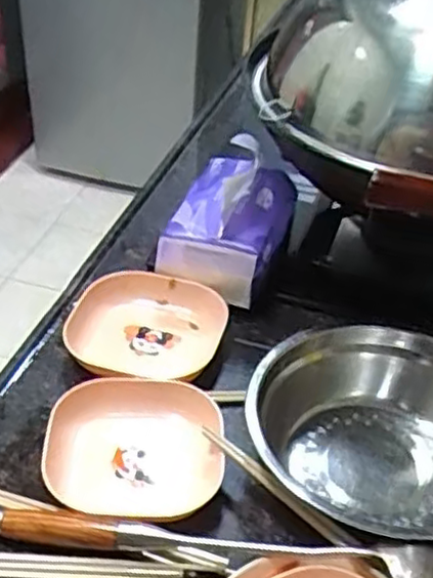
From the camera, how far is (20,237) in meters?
2.094

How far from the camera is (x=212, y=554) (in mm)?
486

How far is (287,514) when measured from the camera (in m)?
0.523

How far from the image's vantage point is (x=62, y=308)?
696mm

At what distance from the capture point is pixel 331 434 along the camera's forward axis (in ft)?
2.003

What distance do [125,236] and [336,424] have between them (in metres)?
0.328

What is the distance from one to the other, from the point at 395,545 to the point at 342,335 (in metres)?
0.201

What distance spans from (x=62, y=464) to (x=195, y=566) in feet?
0.446

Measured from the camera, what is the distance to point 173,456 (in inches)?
21.87

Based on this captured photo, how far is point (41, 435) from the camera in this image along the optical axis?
22.70 inches

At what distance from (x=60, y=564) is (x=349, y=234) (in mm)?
609

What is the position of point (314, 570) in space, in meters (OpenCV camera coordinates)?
(0.067, 0.188, 0.460)

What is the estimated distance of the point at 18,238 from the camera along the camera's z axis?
208.6cm

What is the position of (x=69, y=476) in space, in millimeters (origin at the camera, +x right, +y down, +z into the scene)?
(-115, 145, 531)

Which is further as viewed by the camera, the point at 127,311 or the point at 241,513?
the point at 127,311

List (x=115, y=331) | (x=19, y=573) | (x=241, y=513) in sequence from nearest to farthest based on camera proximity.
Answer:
(x=19, y=573) < (x=241, y=513) < (x=115, y=331)

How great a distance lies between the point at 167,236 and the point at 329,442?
245mm

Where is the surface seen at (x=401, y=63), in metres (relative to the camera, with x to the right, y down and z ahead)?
(0.133, -0.159, 0.592)

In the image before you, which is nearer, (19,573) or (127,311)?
(19,573)

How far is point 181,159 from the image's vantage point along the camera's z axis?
0.920m

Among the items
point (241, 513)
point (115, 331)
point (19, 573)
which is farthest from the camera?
point (115, 331)

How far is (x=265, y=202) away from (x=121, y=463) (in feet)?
0.990
